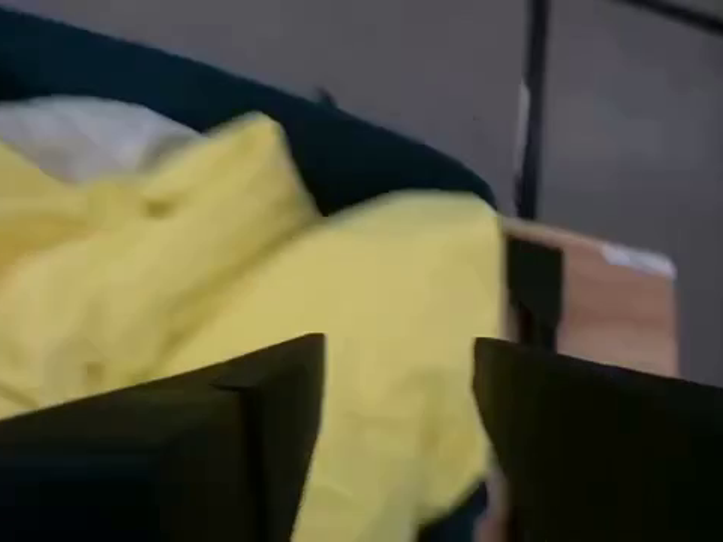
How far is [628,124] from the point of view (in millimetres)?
1610

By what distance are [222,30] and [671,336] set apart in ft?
4.394

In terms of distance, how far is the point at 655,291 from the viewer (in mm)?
397

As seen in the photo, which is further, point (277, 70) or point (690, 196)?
point (690, 196)

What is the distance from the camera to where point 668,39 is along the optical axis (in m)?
1.752

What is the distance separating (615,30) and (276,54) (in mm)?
1195

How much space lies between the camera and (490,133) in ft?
4.804

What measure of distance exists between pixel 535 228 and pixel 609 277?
0.070m

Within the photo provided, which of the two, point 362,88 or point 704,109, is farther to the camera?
point 704,109

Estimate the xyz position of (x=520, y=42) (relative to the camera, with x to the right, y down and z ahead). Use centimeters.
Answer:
(51.3, -73.8, 158.4)

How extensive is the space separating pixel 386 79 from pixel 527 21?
577mm

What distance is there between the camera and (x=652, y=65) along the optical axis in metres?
1.703

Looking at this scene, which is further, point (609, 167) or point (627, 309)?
point (609, 167)

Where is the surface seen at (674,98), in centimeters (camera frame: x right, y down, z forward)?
(107.6, -59.4, 168.9)

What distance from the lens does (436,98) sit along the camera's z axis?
57.02 inches

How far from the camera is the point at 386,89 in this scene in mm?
1413

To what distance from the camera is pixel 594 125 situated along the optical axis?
157.3cm

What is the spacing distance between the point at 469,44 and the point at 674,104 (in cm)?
76.3

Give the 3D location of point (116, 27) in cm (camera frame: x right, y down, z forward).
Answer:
(-64.3, -63.8, 126.0)

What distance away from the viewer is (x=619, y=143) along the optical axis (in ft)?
5.180

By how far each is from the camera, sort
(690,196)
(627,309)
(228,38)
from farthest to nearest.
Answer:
(690,196) > (228,38) > (627,309)

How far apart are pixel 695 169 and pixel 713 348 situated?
0.597 m

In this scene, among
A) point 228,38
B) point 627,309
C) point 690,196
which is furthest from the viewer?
point 690,196
